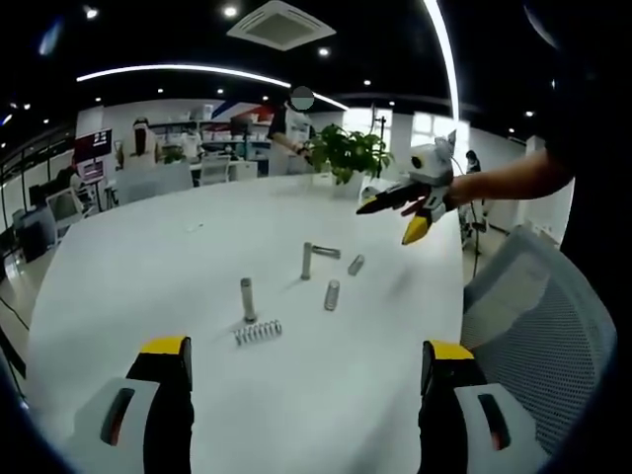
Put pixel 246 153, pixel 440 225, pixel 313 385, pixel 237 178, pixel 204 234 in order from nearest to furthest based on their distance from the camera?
1. pixel 313 385
2. pixel 204 234
3. pixel 440 225
4. pixel 237 178
5. pixel 246 153

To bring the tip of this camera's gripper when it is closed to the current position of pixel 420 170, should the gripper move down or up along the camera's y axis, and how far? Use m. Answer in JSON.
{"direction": "up", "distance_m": 0.182}

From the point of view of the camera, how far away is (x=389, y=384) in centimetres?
15.9

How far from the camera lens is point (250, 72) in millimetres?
3283

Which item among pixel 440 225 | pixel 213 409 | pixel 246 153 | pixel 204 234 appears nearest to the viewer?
pixel 213 409

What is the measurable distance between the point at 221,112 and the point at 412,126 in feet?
15.318

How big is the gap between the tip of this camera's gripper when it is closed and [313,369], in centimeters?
8.7

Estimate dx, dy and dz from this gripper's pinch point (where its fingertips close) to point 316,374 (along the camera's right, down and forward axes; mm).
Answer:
(-1, 65, 56)

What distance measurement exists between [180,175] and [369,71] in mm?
4346

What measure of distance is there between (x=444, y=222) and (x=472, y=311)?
0.519m

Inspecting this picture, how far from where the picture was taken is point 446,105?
316.7 cm

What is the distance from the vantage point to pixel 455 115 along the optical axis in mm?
3241

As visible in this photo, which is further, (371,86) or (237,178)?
(371,86)

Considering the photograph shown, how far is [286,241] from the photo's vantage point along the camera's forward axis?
437 millimetres

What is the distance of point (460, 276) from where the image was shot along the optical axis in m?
0.344

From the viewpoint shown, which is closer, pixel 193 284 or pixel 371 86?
pixel 193 284

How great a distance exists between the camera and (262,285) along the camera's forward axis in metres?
0.292

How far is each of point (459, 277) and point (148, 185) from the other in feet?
4.268

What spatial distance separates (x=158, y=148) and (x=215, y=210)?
6.482 feet

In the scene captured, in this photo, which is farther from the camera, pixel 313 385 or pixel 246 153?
pixel 246 153

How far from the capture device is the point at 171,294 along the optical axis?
244 mm

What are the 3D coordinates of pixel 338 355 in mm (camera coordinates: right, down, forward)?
(25, 115, 193)

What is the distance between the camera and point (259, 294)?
0.273 metres

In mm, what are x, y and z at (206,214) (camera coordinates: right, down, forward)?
(-317, -88, 561)

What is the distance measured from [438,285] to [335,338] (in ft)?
0.734

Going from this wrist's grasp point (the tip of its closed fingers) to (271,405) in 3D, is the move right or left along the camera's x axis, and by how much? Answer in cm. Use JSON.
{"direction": "left", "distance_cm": 4.0}

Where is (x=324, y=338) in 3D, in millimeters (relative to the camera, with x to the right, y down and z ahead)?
(12, 104, 215)
